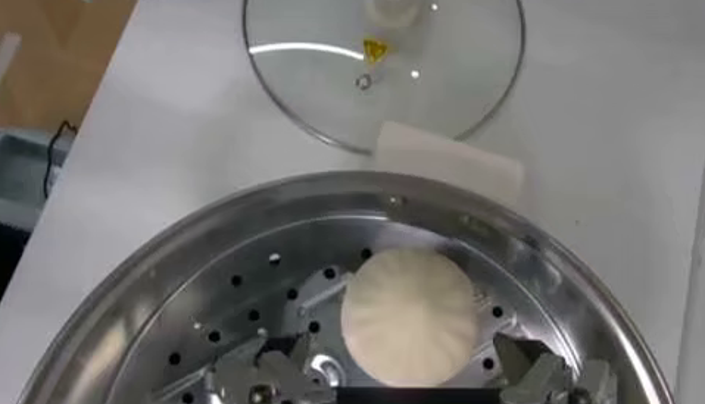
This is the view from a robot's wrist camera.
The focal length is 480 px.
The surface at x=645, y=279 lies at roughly 45 centimetres from the camera.
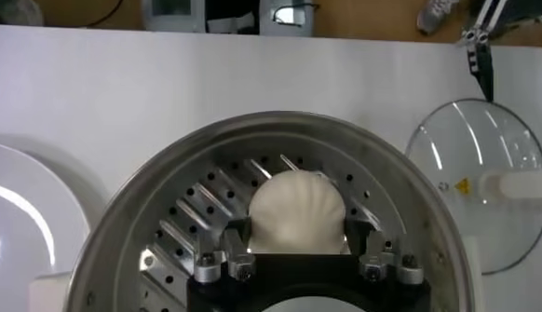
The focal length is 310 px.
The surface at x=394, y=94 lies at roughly 49 centimetres from the camera.
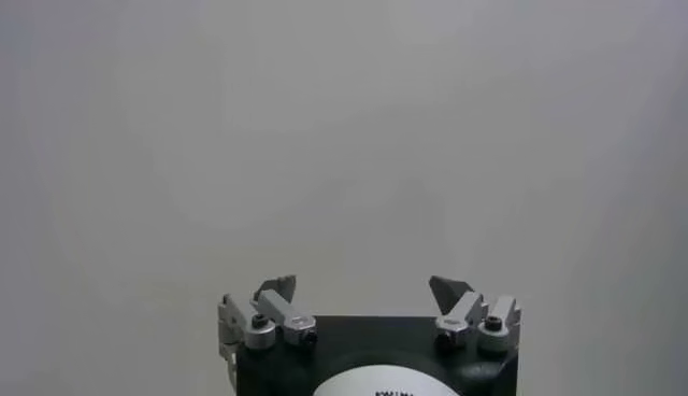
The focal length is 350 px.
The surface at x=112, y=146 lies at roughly 51 centimetres from the camera.
